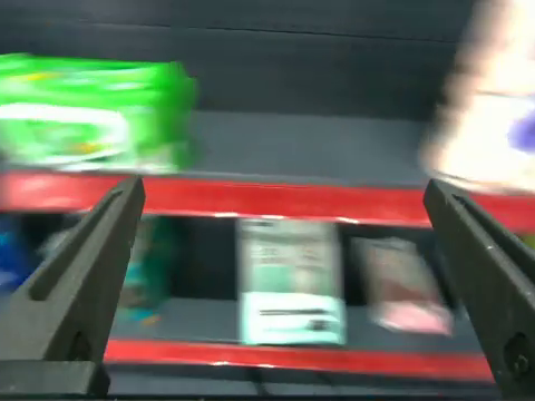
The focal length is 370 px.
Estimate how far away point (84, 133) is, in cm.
31.7
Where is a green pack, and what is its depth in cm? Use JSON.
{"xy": [73, 113], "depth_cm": 30.4}
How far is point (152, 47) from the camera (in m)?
0.554
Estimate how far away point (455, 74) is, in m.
0.567
